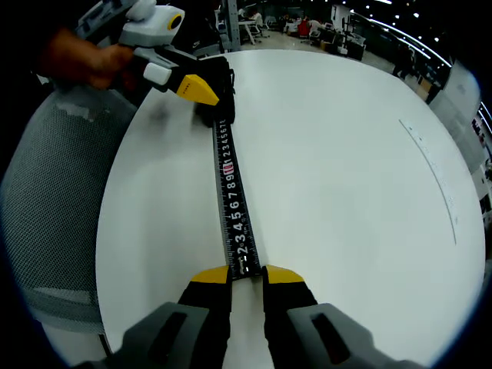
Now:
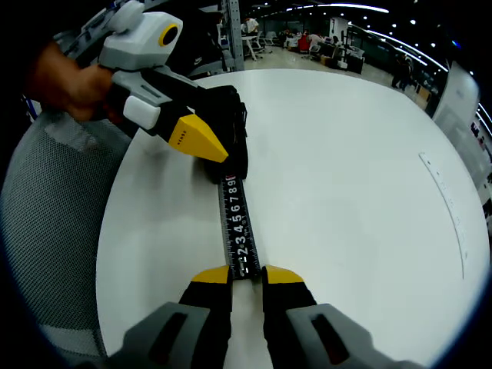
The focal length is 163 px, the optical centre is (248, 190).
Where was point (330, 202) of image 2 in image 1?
[303, 142]
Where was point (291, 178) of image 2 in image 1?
[270, 125]
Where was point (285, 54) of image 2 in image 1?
[284, 38]
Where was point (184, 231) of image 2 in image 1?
[181, 163]
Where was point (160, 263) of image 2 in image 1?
[159, 190]
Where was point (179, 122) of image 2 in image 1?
[185, 78]
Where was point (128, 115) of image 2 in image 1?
[147, 76]
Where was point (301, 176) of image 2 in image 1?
[278, 123]
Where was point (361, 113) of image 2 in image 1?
[343, 85]
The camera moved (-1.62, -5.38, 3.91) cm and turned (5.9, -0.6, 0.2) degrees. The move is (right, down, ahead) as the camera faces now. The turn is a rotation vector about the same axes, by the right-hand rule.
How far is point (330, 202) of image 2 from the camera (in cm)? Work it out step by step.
In image 1: (303, 142)
Lens distortion: too large to triangulate
Depth ≈ 15.5 cm
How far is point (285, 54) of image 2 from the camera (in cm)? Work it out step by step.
In image 1: (284, 38)
Lens distortion: too large to triangulate
Depth ≈ 354.2 cm
